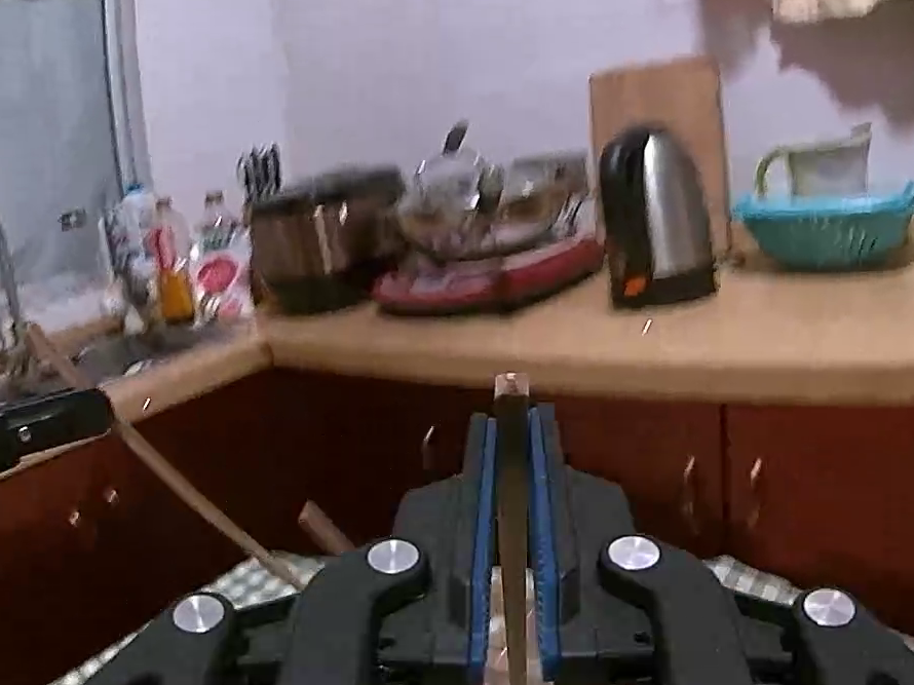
Is the basket nearer the camera than the sink tap, or is it the reverse? Reply in plain English. -> Out of the basket and the sink tap, closest to the camera is the basket.
From this vantage point, how far off is the kettle? Reply in plain English. -> The depth at the kettle is 76.7 centimetres.
How far does the kettle extend at its longest? Reply in plain English. -> Physically, the kettle is about 22.5 centimetres in length.
